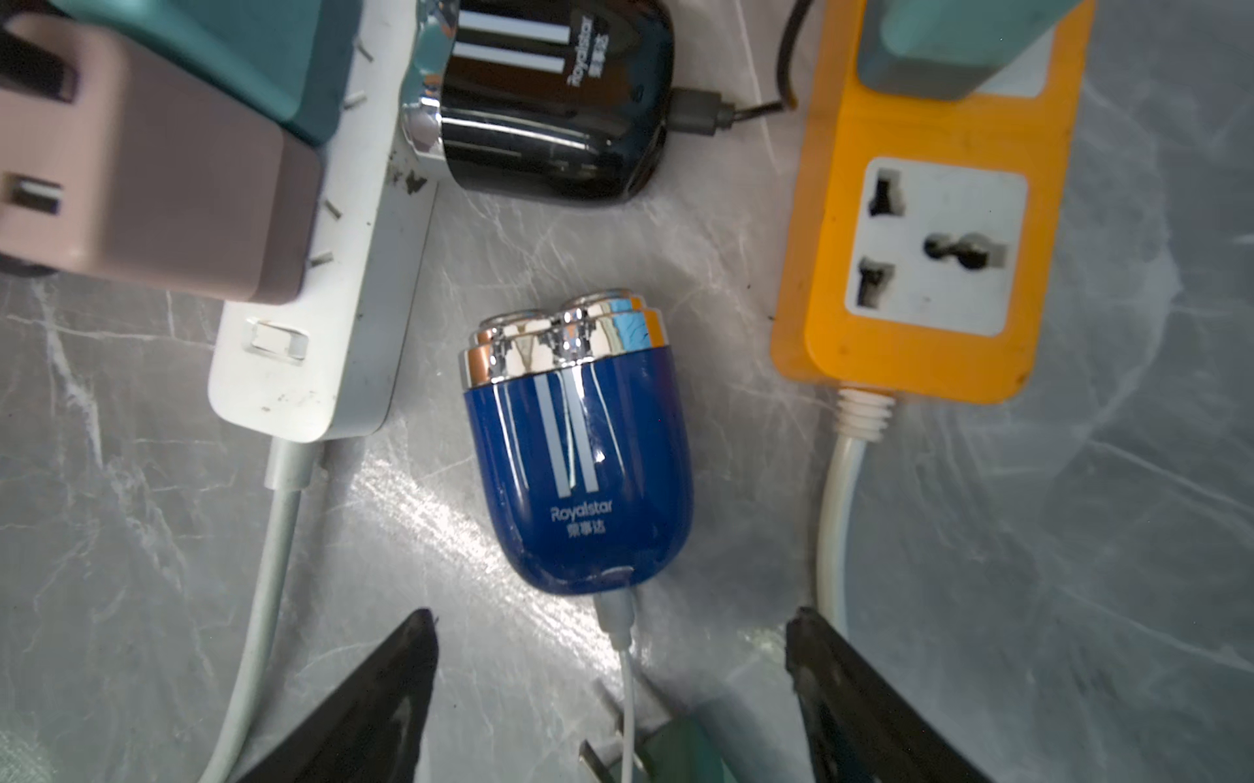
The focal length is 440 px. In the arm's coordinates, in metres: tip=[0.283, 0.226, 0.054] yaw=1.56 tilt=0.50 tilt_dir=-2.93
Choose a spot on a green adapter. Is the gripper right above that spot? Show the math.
Green adapter: pixel (686, 752)
Going straight down, the gripper lands at: (623, 599)
Error right in the picture ≈ 0.017 m
Error up in the picture ≈ -0.047 m
Picture right, in the arm's axes = (cos(yaw), sin(yaw)) = (cos(1.56), sin(1.56)) = (0.011, 1.000)
Picture up, in the arm's axes = (-sin(yaw), cos(yaw)) = (-1.000, 0.011)
Move = error right × picture right + error up × picture up = 0.017 × (0.011, 1.000) + (-0.047) × (-1.000, 0.011) = (0.047, 0.016) m
Goal = tip + move = (0.283, 0.226) + (0.047, 0.016) = (0.330, 0.242) m
Distance to move = √(0.047² + 0.016²) = 0.050 m
Lined up (within 0.02 m)? 0.050 ≥ 0.02, so no
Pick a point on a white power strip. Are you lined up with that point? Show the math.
White power strip: pixel (326, 353)
Going straight down, the gripper lands at: (623, 599)
Error right in the picture ≈ -0.083 m
Error up in the picture ≈ 0.058 m
Picture right, in the arm's axes = (cos(yaw), sin(yaw)) = (cos(1.56), sin(1.56)) = (0.011, 1.000)
Picture up, in the arm's axes = (-sin(yaw), cos(yaw)) = (-1.000, 0.011)
Move = error right × picture right + error up × picture up = -0.083 × (0.011, 1.000) + 0.058 × (-1.000, 0.011) = (-0.059, -0.082) m
Goal = tip + move = (0.283, 0.226) + (-0.059, -0.082) = (0.224, 0.144) m
Distance to move = √((-0.059)² + (-0.082)²) = 0.101 m
Lined up (within 0.02 m)? 0.101 ≥ 0.02, so no
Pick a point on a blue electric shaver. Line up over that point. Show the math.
Blue electric shaver: pixel (577, 461)
Going straight down, the gripper lands at: (623, 599)
Error right in the picture ≈ -0.010 m
Error up in the picture ≈ 0.034 m
Picture right, in the arm's axes = (cos(yaw), sin(yaw)) = (cos(1.56), sin(1.56)) = (0.011, 1.000)
Picture up, in the arm's axes = (-sin(yaw), cos(yaw)) = (-1.000, 0.011)
Move = error right × picture right + error up × picture up = -0.010 × (0.011, 1.000) + 0.034 × (-1.000, 0.011) = (-0.034, -0.010) m
Goal = tip + move = (0.283, 0.226) + (-0.034, -0.010) = (0.249, 0.216) m
Distance to move = √((-0.034)² + (-0.010)²) = 0.035 m
Lined up to begin with (within 0.02 m)? 0.035 ≥ 0.02, so no
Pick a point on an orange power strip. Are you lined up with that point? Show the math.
Orange power strip: pixel (902, 325)
Going straight down, the gripper lands at: (623, 599)
Error right in the picture ≈ 0.063 m
Error up in the picture ≈ 0.064 m
Picture right, in the arm's axes = (cos(yaw), sin(yaw)) = (cos(1.56), sin(1.56)) = (0.011, 1.000)
Picture up, in the arm's axes = (-sin(yaw), cos(yaw)) = (-1.000, 0.011)
Move = error right × picture right + error up × picture up = 0.063 × (0.011, 1.000) + 0.064 × (-1.000, 0.011) = (-0.063, 0.064) m
Goal = tip + move = (0.283, 0.226) + (-0.063, 0.064) = (0.220, 0.290) m
Distance to move = √((-0.063)² + 0.064²) = 0.090 m
Lined up (within 0.02 m)? 0.090 ≥ 0.02, so no
